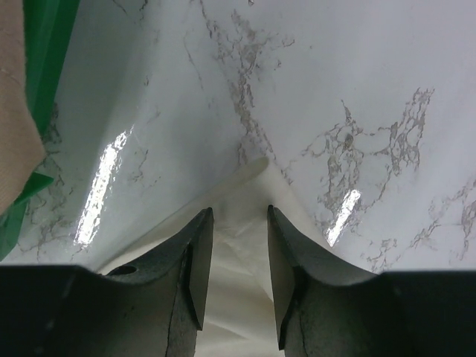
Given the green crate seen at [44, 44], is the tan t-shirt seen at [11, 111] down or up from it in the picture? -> down
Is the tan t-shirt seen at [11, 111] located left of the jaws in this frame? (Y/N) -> Y
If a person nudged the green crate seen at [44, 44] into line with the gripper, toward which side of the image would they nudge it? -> right
